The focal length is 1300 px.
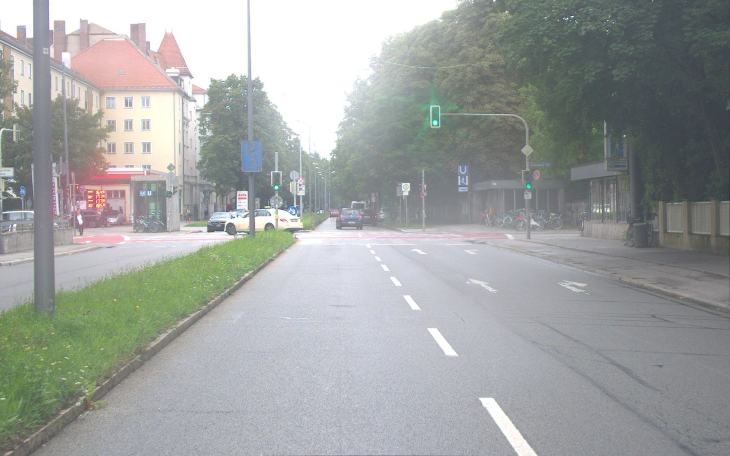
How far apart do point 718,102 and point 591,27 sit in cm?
815

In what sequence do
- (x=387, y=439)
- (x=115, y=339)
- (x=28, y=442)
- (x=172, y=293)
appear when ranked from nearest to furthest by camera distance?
(x=28, y=442)
(x=387, y=439)
(x=115, y=339)
(x=172, y=293)

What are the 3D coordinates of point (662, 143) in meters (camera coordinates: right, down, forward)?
(9.27, -2.45, 40.31)

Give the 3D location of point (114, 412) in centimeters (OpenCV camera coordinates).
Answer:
(-182, 137, 954)

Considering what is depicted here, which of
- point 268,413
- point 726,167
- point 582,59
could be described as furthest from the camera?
point 726,167

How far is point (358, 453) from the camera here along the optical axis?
8045 mm

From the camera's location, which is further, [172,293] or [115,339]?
[172,293]

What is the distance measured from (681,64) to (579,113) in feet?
12.3

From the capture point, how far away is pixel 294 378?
1145 centimetres

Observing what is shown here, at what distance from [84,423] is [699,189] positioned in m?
31.3

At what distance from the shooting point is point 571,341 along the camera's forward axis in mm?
14738

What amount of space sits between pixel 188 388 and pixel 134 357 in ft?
3.31

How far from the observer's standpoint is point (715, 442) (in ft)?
27.9

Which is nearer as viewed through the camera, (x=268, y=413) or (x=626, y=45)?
(x=268, y=413)

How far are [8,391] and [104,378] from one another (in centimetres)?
173

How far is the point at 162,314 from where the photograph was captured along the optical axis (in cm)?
1404

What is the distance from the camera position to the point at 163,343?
13.4 m

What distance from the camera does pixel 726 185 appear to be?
35.2 m

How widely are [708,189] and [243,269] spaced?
17429mm

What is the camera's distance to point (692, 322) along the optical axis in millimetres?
18068

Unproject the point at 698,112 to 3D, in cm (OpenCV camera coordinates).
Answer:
(966, -318, 3749)

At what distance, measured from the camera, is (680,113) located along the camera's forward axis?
127 ft

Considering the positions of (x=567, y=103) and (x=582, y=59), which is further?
(x=567, y=103)
